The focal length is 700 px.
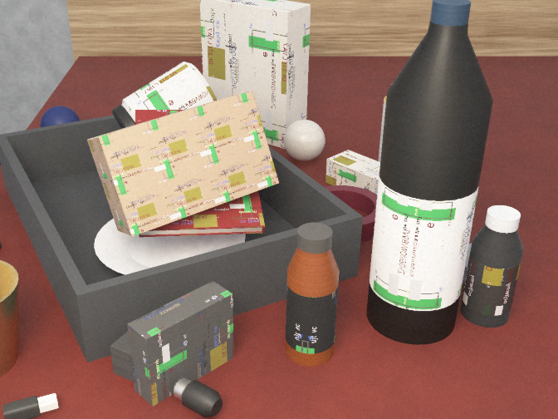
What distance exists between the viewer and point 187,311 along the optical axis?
23.08 inches

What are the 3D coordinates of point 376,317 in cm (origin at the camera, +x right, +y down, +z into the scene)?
(9.5, 10.4, 67.8)

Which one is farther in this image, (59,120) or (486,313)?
(59,120)

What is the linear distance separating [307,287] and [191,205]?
0.583 ft

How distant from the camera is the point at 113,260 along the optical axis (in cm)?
75.0

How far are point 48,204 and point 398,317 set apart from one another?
1.590ft

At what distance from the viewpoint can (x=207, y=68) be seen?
42.80 inches

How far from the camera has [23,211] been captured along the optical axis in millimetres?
814

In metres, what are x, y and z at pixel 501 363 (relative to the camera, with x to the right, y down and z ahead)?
(0.204, 0.142, 0.645)

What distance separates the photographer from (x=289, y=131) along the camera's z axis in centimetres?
100.1

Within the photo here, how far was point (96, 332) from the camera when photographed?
0.628 m

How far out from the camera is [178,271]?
64.3 centimetres

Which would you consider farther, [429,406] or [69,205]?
[69,205]

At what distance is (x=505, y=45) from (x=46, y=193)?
3.399 ft

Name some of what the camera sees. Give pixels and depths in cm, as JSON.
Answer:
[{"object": "box", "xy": [183, 163], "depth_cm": 70.8}, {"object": "ball", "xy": [304, 140], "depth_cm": 98.8}, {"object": "bottle", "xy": [428, 182], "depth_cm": 58.5}, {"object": "plug", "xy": [198, 397], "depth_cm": 57.2}]

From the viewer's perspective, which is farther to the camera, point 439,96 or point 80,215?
point 80,215

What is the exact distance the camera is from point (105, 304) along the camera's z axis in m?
0.619

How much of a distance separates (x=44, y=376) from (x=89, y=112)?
65.7 centimetres
